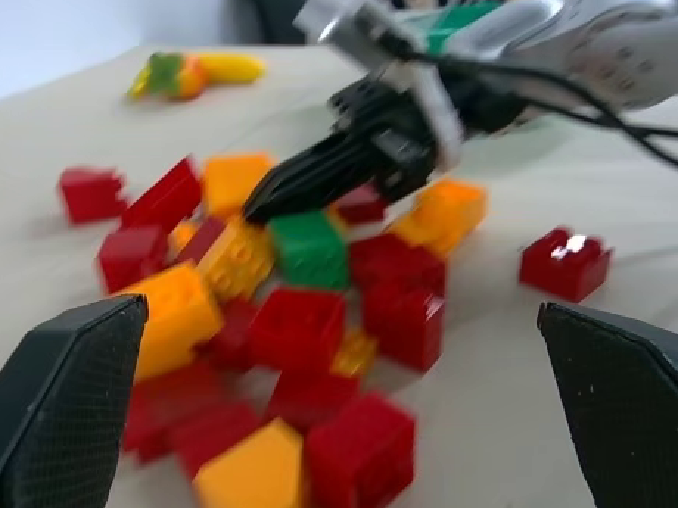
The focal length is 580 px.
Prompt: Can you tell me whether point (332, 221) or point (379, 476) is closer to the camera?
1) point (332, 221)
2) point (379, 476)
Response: 2

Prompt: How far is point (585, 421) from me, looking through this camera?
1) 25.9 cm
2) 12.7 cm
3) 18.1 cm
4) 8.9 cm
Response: 4

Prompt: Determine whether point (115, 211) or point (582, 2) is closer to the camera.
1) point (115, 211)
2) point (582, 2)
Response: 2

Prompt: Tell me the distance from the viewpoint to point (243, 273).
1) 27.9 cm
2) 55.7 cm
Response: 1

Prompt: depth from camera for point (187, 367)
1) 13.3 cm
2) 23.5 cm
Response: 2

